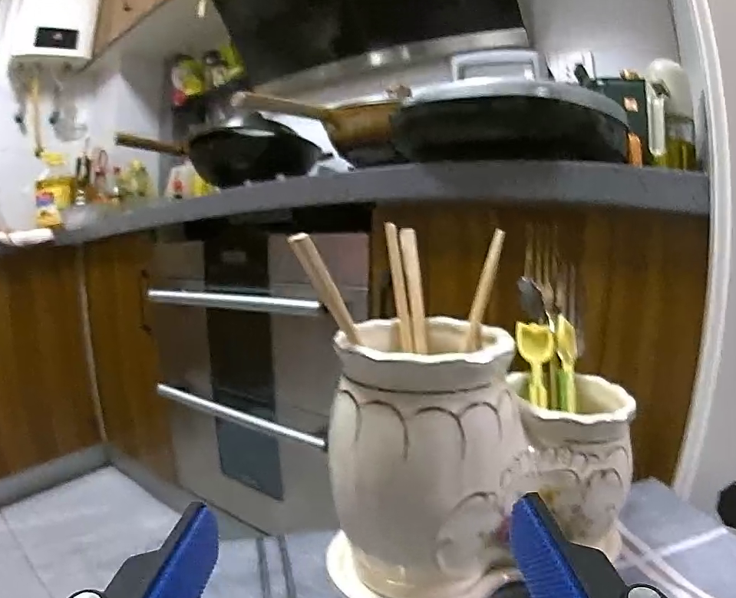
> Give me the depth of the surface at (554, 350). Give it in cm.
27.6 cm
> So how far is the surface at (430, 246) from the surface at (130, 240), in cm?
79.5 cm
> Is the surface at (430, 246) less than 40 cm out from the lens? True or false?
false
